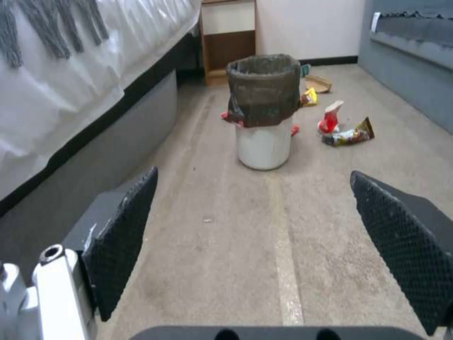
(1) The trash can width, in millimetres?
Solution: ~226 millimetres
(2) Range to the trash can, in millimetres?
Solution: ~705 millimetres
